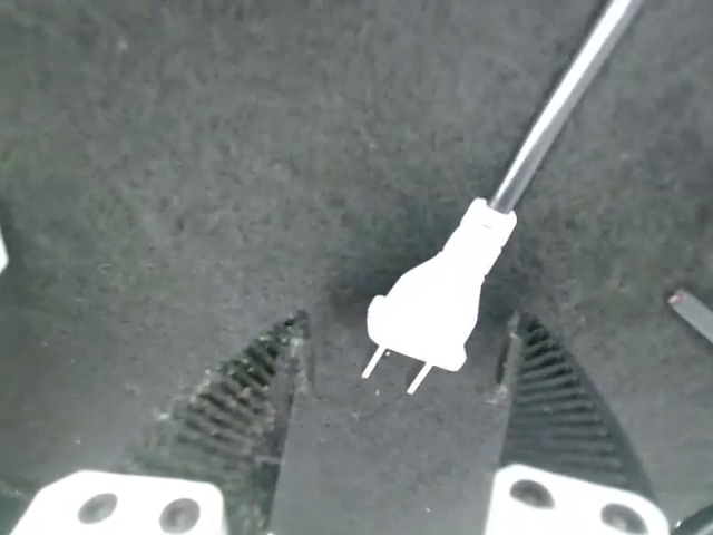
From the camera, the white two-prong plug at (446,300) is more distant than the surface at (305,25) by 22 mm.
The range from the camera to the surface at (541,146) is 94 mm.
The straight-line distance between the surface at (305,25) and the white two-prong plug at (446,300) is 59 mm.
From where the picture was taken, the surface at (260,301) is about 122 mm away.
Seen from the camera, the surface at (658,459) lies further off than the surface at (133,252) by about 33 mm.
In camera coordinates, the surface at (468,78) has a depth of 88 mm.
